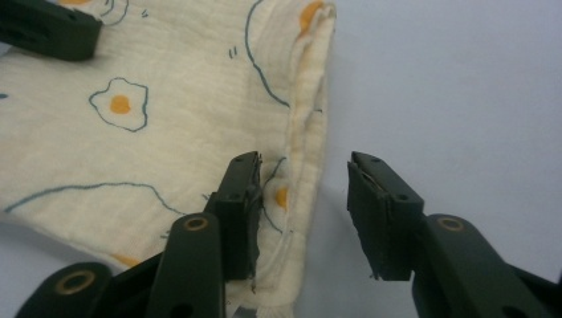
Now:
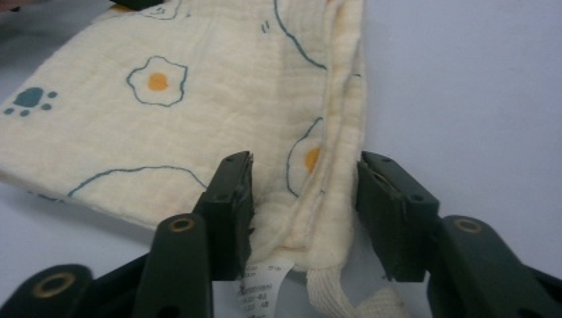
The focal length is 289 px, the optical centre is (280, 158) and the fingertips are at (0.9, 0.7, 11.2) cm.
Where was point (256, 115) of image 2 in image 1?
[221, 144]
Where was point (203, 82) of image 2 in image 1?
[165, 107]
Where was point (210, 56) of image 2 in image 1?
[172, 79]
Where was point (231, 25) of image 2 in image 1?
[196, 43]
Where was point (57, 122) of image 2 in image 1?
out of view
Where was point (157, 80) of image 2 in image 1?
[119, 103]
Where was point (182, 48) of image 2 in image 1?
[143, 69]
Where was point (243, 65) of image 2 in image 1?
[206, 90]
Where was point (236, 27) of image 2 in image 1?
[202, 46]
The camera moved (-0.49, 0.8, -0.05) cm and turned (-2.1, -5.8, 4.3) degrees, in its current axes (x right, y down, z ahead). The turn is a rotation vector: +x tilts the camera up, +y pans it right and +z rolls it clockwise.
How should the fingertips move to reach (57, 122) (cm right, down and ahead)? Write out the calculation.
In image 1: out of view, so can't triangulate
Depth ≈ 10.4 cm
Right of the camera = (x − centre x) × depth / focal length = (57 − 280) × 10.4 / 289 = -8.0 cm
Down from the camera = (y − centre y) × depth / focal length = (122 − 158) × 10.4 / 289 = -1.3 cm
From the fingertips = (right, down, depth) − fingertips = (-8.0, -1.3, 10.4) − (0.9, 0.7, 11.2) = (-8.9, -2.0, -0.8) cm
Between the fingers? no
